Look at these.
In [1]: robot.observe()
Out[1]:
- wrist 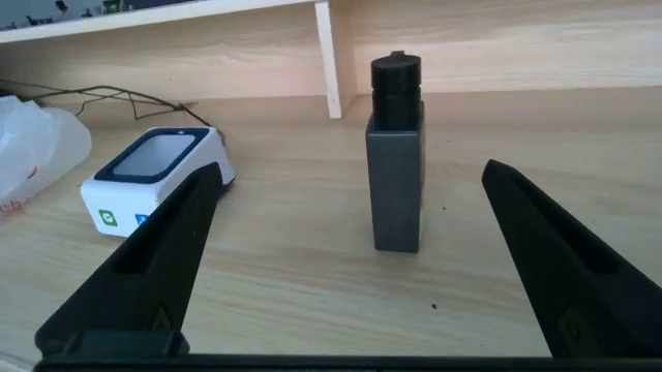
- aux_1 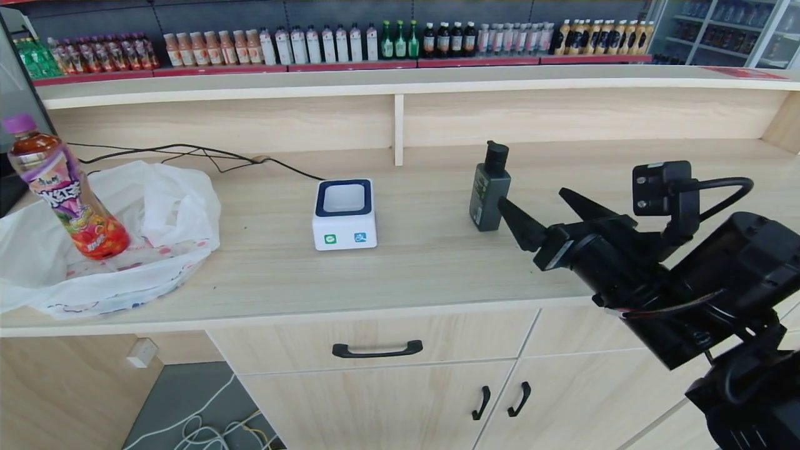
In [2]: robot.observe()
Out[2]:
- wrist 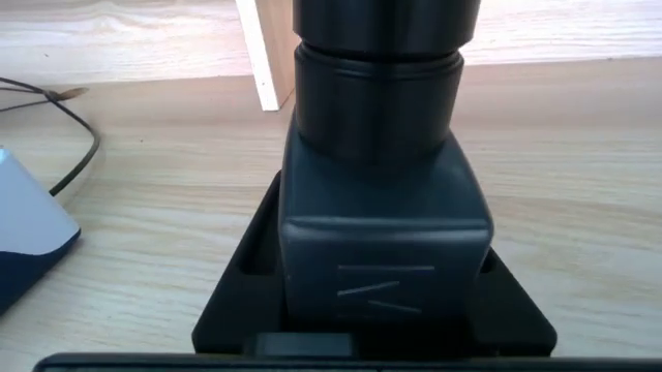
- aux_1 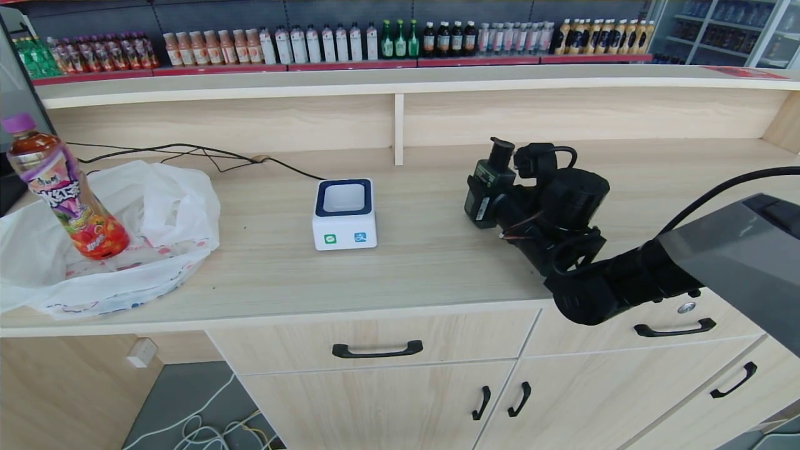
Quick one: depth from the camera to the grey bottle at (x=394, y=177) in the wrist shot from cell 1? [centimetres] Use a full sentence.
The camera sees the grey bottle at (x=394, y=177) in the wrist shot from cell 1 at a depth of 21.9 cm.
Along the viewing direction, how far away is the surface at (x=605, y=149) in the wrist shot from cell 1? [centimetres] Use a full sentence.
Measured from the camera, the surface at (x=605, y=149) in the wrist shot from cell 1 is 32.4 cm away.
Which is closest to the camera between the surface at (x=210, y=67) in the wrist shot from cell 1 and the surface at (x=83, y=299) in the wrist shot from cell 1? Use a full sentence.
In the depth comparison of the surface at (x=210, y=67) in the wrist shot from cell 1 and the surface at (x=83, y=299) in the wrist shot from cell 1, the closer one is the surface at (x=83, y=299) in the wrist shot from cell 1.
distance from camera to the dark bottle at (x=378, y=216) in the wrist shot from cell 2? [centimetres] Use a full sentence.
The distance from the camera to the dark bottle at (x=378, y=216) in the wrist shot from cell 2 is 5.7 cm.
